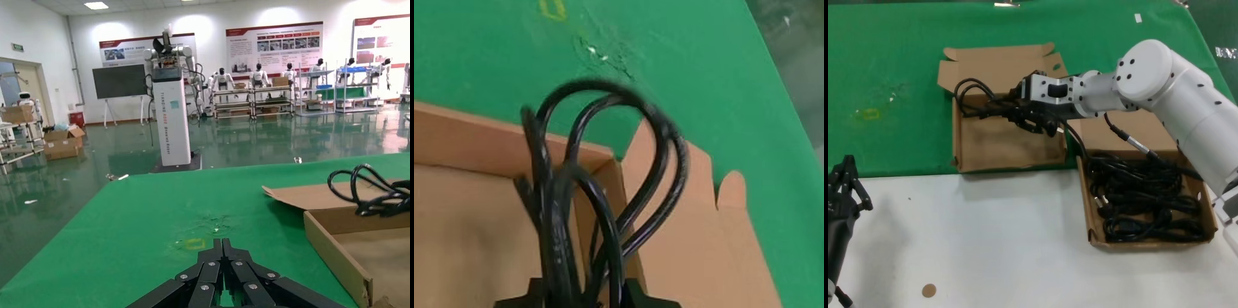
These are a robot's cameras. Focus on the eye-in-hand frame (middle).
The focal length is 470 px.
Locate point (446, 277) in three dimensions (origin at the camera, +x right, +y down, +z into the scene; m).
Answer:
(-0.103, 0.074, 0.274)

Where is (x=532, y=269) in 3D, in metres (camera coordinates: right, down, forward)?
(-0.059, 0.077, 0.315)

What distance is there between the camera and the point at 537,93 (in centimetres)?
40.2

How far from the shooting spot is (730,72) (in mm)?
663

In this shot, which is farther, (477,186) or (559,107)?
(559,107)

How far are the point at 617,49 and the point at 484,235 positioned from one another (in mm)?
282

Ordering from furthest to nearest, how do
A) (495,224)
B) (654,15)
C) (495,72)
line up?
(654,15) → (495,72) → (495,224)

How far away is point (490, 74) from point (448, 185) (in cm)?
11.4

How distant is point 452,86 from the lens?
344mm

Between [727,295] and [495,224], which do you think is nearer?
[495,224]

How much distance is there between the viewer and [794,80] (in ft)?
10.362

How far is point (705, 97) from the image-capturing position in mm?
586

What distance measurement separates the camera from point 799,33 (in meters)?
3.635

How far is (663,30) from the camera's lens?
0.602m

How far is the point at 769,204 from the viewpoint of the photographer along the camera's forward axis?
1.832 ft

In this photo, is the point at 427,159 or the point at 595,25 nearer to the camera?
the point at 427,159

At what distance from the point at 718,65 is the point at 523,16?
12.23 inches

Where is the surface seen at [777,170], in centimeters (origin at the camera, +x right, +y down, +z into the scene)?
(19.2, 1.9, 60.8)

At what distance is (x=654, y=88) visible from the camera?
1.717 ft

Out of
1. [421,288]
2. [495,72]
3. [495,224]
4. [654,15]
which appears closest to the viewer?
[421,288]

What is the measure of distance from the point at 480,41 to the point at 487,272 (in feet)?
0.648

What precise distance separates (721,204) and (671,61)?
7.31 inches

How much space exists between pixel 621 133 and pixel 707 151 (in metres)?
0.123
